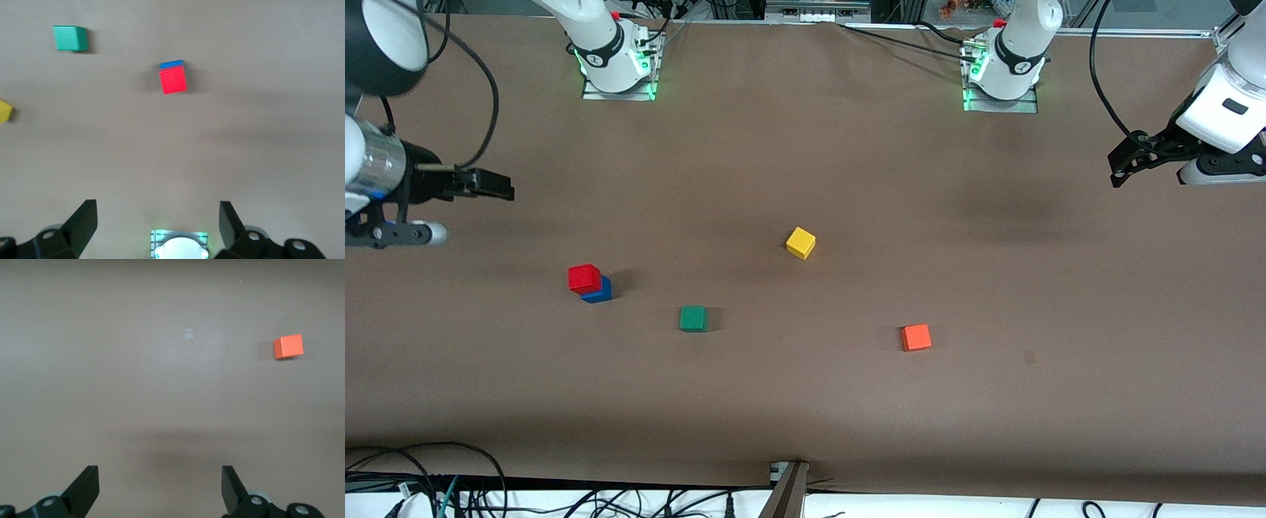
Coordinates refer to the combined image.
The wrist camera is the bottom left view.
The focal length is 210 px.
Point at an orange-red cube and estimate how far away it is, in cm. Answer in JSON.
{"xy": [288, 346], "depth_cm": 50.4}
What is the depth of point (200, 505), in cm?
58.6
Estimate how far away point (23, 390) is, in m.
0.62
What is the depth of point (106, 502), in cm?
61.1
